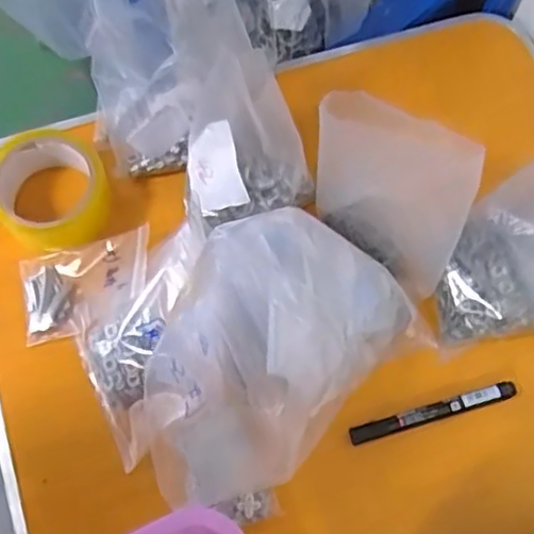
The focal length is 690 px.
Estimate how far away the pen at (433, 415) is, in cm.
56.3
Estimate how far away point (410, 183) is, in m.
0.52
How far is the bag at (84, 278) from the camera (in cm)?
57.8
